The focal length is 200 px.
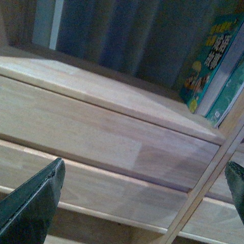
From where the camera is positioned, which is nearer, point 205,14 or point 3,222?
point 3,222

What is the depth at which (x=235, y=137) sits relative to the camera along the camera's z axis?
426mm

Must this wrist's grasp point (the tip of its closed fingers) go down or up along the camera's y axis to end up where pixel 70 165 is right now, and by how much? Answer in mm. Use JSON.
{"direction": "down", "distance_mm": 78}

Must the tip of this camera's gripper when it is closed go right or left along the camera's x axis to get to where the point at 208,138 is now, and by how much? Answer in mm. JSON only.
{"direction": "right", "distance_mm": 174}

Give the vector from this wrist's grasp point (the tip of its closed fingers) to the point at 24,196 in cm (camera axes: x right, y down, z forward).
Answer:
(-4.5, 0.4, -3.0)

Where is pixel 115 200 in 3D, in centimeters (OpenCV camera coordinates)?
(-1.6, 20.1, 51.6)

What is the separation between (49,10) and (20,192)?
784 mm

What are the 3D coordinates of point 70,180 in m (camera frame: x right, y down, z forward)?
(-0.124, 0.142, 0.493)

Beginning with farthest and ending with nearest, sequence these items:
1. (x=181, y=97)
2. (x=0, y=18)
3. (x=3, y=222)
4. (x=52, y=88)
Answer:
(x=181, y=97), (x=0, y=18), (x=52, y=88), (x=3, y=222)

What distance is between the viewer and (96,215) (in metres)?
0.544

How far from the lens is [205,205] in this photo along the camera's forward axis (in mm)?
513

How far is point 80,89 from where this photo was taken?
1.361ft

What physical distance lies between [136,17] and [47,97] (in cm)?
46.4

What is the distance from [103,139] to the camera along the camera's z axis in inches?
17.30

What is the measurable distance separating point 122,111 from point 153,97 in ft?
0.519

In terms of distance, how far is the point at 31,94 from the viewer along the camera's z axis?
40.7 cm

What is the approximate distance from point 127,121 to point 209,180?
24.8 centimetres

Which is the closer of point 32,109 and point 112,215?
point 32,109

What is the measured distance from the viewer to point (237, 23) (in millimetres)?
441

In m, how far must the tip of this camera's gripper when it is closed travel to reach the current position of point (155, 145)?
0.346

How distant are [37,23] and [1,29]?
0.198 m

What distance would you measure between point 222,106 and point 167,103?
134mm

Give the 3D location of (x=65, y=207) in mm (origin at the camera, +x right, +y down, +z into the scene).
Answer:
(-150, 225, 534)

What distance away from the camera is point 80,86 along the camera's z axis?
435 mm

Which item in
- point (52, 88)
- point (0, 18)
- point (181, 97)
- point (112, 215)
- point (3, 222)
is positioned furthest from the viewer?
point (181, 97)

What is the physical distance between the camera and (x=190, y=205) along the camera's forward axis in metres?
0.513

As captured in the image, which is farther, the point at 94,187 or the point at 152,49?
the point at 152,49
